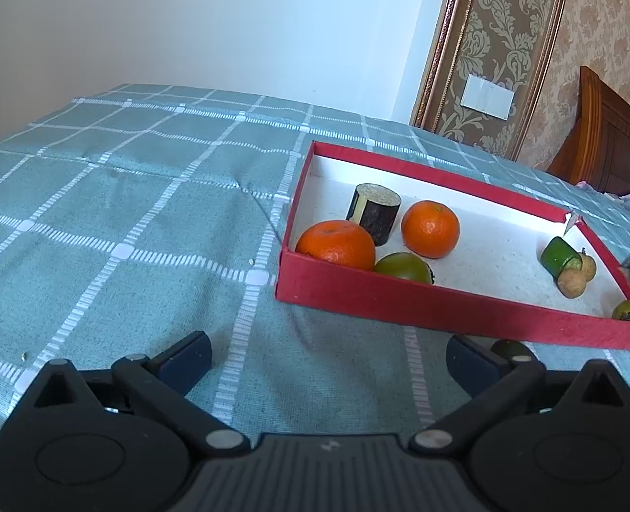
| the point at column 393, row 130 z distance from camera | 0.55 m |
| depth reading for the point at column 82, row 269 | 0.18 m |
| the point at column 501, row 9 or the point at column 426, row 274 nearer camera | the point at column 426, row 274 |
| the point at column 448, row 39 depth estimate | 0.68 m |
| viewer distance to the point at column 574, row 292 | 0.24 m |
